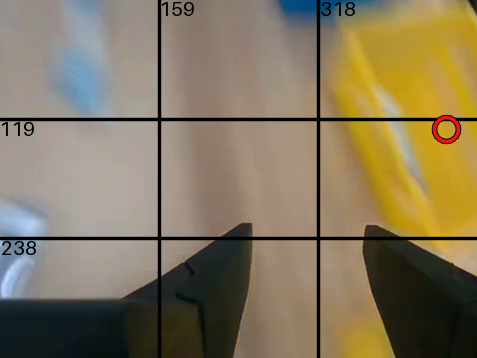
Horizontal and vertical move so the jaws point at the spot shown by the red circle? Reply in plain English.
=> To point right at the spot shown by the red circle, I need to shift 4.8 inches to the right and 0.1 inches up.
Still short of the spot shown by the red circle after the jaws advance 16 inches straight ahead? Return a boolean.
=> false
